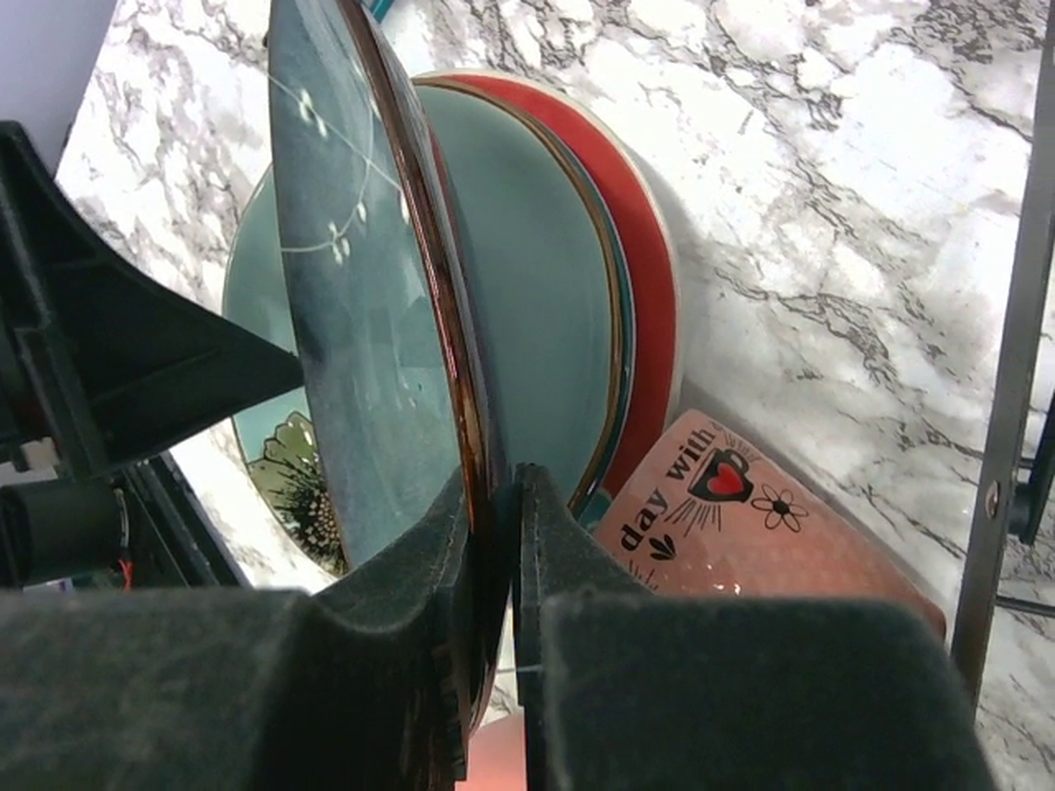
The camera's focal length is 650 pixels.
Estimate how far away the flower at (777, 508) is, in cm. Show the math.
Actual span ≈ 1.3 cm
Edges: (755, 498), (798, 519)
Span in the image = √((798 − 755)² + (519 − 498)²) = 48 px
Distance from the camera = focal length × actual span ÷ span in the image = 650 × 1.3 ÷ 48 = 17.6 cm
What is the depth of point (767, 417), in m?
0.219
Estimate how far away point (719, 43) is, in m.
0.223
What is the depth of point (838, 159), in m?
0.205
